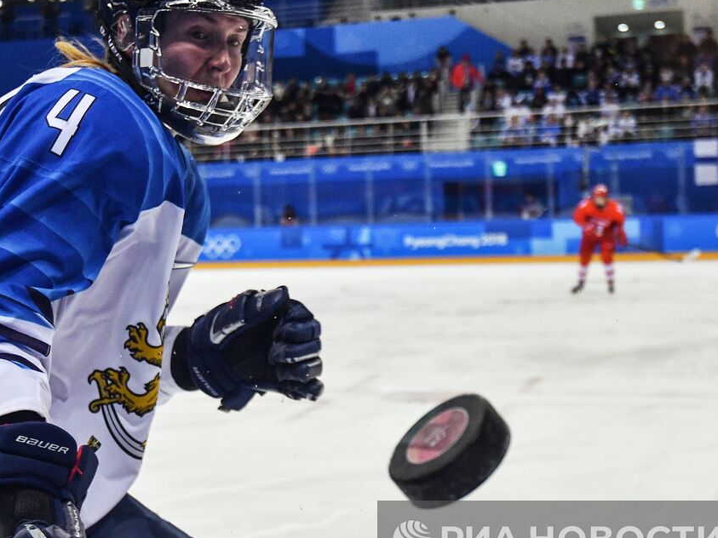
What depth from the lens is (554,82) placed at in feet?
50.0

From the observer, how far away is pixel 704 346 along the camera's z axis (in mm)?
5435

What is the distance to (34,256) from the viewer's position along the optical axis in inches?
37.3

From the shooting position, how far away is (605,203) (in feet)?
30.5

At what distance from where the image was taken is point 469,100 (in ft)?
50.2

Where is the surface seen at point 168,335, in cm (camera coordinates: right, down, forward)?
(-30, 10, 157)

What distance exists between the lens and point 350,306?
7.87 metres

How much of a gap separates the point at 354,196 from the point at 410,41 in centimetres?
407

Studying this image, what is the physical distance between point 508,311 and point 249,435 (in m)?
3.99

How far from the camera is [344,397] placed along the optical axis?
4248mm

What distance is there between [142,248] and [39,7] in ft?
52.8

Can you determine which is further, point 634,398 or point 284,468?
point 634,398

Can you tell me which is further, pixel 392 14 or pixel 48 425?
pixel 392 14

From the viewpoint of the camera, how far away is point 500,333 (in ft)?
20.2

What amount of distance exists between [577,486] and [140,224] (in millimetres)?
2017

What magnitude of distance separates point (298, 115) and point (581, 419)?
39.9ft

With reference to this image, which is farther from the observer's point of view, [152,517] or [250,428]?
[250,428]

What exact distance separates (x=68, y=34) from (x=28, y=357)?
801 mm

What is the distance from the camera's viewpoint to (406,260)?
12.9 meters

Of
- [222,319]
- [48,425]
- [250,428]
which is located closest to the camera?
[48,425]

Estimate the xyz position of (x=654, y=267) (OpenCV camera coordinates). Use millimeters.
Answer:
(3253, -14, 11055)

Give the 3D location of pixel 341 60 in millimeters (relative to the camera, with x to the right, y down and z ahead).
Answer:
(-293, -3430, 16733)

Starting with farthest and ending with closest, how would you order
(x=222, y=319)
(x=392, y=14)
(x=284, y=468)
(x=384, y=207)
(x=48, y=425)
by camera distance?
(x=392, y=14) → (x=384, y=207) → (x=284, y=468) → (x=222, y=319) → (x=48, y=425)
